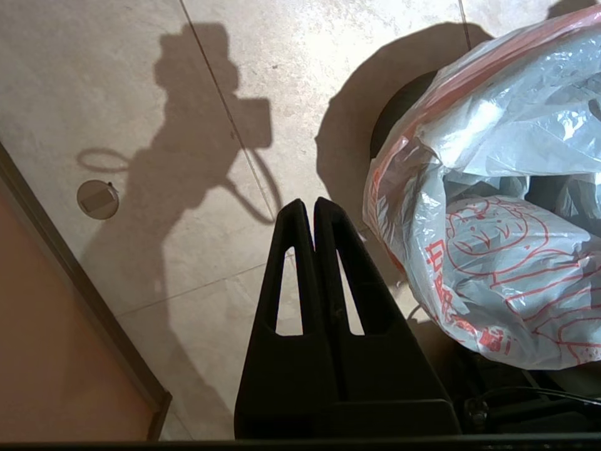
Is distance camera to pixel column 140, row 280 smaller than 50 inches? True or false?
true
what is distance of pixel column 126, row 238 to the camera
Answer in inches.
23.4 inches
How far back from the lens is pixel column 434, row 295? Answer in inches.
11.8 inches
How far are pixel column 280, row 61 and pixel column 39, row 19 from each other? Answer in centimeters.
30.2 centimeters
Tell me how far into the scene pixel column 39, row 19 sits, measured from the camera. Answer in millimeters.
482 millimeters
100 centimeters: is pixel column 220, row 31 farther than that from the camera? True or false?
false
